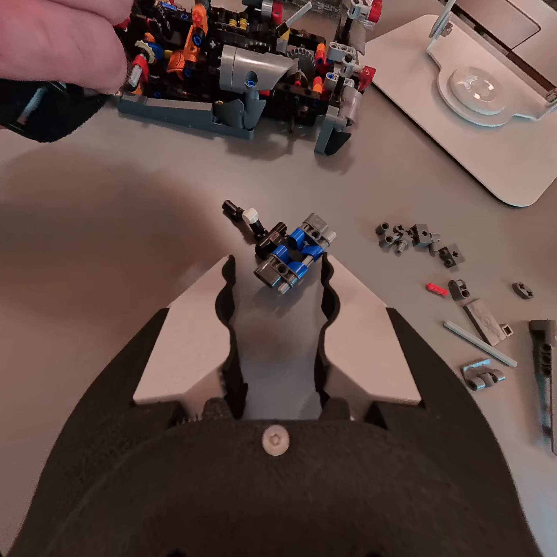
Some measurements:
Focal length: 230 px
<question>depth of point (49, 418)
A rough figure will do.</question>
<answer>~0.12 metres</answer>
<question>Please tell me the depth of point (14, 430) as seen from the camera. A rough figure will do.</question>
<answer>~0.12 metres</answer>
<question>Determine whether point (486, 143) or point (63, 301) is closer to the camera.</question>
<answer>Point (63, 301)</answer>
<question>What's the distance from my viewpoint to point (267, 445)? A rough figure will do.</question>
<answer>~0.05 metres</answer>
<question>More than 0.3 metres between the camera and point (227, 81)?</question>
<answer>No</answer>
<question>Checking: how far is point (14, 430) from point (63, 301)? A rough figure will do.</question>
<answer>~0.07 metres</answer>
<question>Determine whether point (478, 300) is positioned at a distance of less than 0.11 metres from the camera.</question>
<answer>No</answer>
